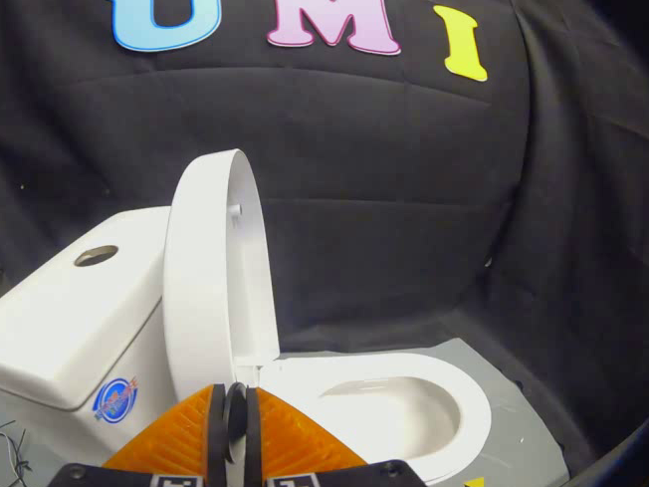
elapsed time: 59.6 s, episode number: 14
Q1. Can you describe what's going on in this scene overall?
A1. A white toilet with its lid raised stands on a grey surface in front of a black fabric backdrop, with colourful cut-out letters fixed along the top. A gripper with orange fingers reaches in from the bottom of the view, close to the raised lid. A round blue and red sticker decorates the side of the tank.

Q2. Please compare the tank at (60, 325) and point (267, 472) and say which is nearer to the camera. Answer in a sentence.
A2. Point (267, 472) sits closer.

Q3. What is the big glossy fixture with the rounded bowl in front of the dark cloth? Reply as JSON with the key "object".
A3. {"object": "toilet"}

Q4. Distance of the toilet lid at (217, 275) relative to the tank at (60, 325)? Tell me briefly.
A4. Estimated: 11.9 centimetres.

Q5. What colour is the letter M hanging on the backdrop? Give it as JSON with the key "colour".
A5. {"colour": "pink"}

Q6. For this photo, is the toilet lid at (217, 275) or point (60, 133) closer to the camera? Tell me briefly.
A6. the toilet lid at (217, 275)

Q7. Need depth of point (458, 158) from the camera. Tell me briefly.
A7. Estimated at 85.9 centimetres.

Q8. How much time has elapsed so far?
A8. 59.6 s

